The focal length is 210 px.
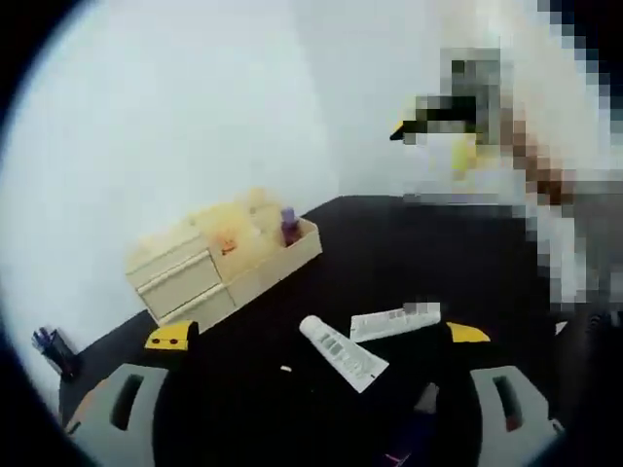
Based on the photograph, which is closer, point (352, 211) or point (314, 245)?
point (314, 245)

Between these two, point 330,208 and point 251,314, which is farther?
point 330,208

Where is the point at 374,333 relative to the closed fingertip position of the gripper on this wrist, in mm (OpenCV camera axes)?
(72, 68, 95)

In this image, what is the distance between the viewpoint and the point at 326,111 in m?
0.68

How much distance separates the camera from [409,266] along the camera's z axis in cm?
32.8

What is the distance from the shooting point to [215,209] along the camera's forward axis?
397mm

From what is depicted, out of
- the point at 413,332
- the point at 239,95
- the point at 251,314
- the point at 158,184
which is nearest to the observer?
the point at 413,332

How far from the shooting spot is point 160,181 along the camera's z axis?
36.0cm

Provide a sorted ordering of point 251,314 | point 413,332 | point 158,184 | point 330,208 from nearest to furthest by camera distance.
point 413,332 → point 251,314 → point 158,184 → point 330,208

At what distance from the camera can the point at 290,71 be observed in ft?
1.85

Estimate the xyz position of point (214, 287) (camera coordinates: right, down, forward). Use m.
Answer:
(-0.155, 0.082, 0.282)

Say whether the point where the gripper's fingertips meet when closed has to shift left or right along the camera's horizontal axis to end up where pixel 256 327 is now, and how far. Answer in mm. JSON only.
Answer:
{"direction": "left", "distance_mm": 85}

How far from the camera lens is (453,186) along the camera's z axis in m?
0.52

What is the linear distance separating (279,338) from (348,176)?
0.65 metres

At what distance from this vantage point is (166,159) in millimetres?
362

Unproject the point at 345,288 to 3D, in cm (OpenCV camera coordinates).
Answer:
(4.7, 8.6, 31.9)

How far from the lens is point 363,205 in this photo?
656 mm

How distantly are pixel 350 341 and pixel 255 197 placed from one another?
41.4cm

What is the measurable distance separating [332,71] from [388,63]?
8.62 inches

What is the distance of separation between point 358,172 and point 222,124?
0.50m

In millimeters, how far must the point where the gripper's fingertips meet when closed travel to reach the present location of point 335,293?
196

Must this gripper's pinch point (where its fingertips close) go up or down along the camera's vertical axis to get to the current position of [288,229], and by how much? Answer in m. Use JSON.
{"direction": "up", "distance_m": 0.060}

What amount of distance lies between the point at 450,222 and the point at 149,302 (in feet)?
2.00

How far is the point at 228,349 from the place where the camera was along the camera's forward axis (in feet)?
0.78

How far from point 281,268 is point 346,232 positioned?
20.5 cm

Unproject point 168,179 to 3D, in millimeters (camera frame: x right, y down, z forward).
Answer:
(-337, -125, 376)

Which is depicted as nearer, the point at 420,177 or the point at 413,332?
the point at 413,332
